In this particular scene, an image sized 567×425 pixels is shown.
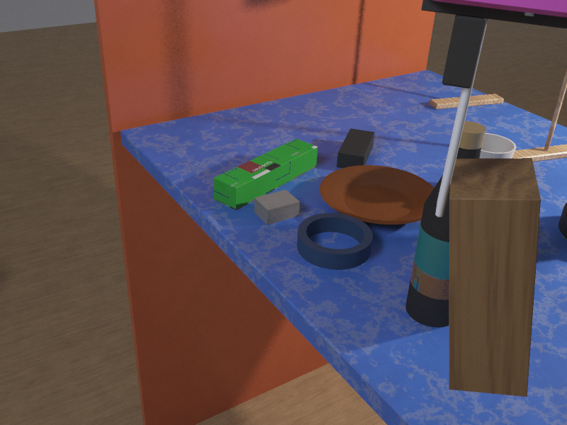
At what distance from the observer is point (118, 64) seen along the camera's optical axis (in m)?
1.077

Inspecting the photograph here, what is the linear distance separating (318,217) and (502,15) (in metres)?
0.562

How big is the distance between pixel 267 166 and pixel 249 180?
51mm

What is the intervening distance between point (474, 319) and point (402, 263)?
45.5 centimetres

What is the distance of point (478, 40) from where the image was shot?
0.977 feet

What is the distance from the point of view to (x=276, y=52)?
4.083 feet

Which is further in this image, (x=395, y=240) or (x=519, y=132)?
(x=519, y=132)

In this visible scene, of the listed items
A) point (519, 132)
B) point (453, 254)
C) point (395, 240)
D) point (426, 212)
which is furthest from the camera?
point (519, 132)

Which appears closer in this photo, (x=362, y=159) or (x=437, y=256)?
(x=437, y=256)

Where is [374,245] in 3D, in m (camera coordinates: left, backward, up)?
(-0.122, -0.834, -0.044)

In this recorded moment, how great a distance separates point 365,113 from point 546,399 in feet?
2.399

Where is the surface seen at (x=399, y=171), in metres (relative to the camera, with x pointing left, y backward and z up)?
(-0.183, -0.980, 0.064)

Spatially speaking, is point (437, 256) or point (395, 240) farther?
point (395, 240)

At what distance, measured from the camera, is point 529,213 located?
31.2 cm

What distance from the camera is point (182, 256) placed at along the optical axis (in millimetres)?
1355

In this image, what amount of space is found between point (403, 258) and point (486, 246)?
1.602ft

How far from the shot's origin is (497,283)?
33.4 cm

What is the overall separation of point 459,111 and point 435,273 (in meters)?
0.371

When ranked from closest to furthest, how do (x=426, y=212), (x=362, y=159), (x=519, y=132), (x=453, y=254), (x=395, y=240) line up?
(x=453, y=254)
(x=426, y=212)
(x=395, y=240)
(x=362, y=159)
(x=519, y=132)

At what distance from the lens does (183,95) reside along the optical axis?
1175 mm

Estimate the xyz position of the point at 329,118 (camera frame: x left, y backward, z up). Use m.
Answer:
(-0.089, -1.202, 0.182)

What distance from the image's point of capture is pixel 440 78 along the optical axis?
4.700ft

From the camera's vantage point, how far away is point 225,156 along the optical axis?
1.046 metres
